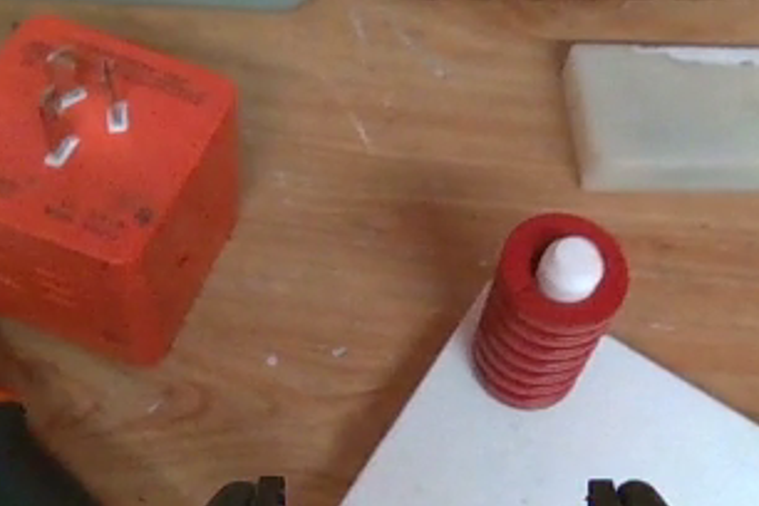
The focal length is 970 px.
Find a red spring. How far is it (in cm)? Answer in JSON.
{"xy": [534, 341], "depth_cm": 22.2}
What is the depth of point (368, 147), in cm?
31.1
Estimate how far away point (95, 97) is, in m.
0.237
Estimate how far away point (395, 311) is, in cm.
28.2
